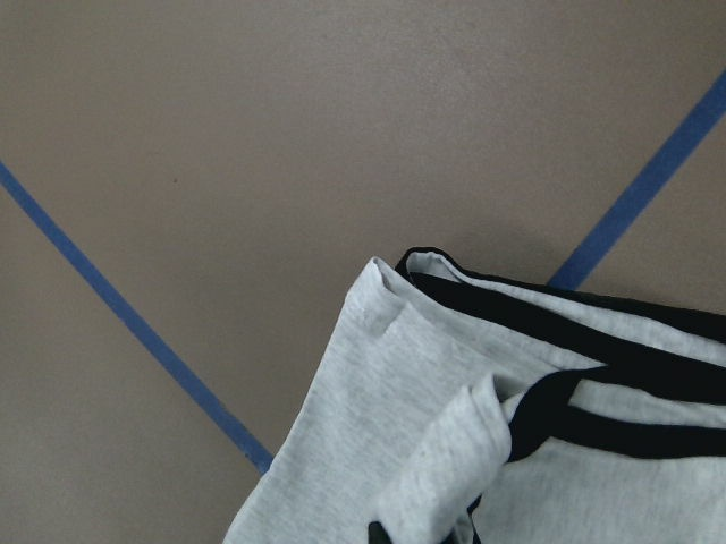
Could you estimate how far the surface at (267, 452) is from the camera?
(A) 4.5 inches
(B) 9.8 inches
B
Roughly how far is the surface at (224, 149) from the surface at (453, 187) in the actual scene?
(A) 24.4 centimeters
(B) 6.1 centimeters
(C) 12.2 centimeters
C
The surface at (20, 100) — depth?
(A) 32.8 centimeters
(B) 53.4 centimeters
A
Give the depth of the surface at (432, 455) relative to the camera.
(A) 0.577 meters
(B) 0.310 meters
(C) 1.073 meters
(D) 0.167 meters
D
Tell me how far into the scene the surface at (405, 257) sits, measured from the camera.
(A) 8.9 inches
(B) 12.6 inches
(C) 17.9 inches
A
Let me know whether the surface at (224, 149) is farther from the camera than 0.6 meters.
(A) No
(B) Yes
A
